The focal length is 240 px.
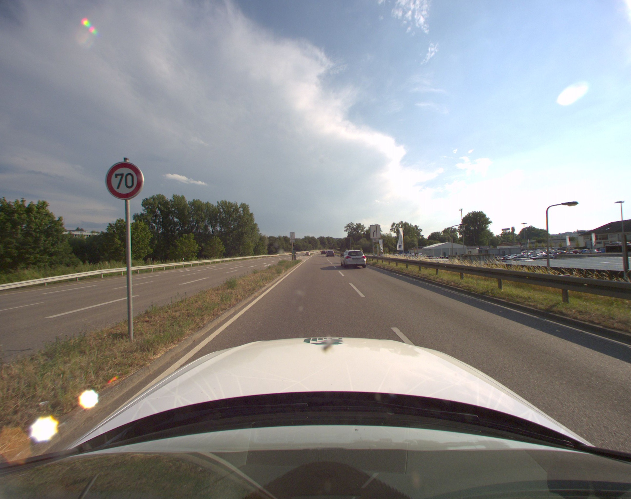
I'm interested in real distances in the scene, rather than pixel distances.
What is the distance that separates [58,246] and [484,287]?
41.4 metres

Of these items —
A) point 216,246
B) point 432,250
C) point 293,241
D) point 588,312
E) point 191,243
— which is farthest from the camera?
point 432,250

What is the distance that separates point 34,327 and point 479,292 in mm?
11629

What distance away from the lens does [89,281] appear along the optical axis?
18206 millimetres

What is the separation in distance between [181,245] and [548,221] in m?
62.3

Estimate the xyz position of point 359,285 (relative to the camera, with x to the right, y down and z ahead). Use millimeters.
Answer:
(1678, 1559, 9886)

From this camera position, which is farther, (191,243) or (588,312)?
(191,243)

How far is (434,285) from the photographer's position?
953cm

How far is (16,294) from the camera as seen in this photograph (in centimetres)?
1288

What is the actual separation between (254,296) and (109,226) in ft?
148

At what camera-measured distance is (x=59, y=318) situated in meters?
6.22

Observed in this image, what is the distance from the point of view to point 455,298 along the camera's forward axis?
7.17 m

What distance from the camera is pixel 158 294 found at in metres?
9.21

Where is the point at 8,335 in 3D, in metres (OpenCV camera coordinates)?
(-6.49, 1.79, 4.93)

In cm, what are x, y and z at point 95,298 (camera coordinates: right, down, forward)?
(-914, 200, 960)

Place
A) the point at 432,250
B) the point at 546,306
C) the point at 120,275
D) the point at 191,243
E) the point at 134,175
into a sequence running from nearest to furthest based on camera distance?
the point at 134,175 → the point at 546,306 → the point at 120,275 → the point at 191,243 → the point at 432,250

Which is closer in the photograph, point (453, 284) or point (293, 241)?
point (453, 284)

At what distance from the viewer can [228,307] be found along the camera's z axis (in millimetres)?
5885

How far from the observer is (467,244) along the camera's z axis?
74065 mm

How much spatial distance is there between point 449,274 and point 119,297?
557 inches

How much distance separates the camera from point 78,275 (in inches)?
707

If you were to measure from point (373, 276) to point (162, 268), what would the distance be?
1135 inches

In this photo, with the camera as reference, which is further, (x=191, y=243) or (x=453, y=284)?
(x=191, y=243)
